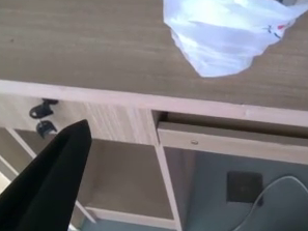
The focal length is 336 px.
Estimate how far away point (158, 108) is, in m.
0.427
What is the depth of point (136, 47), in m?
0.453
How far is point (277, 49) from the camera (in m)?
0.445
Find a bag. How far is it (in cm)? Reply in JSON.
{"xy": [218, 23], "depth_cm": 35.1}
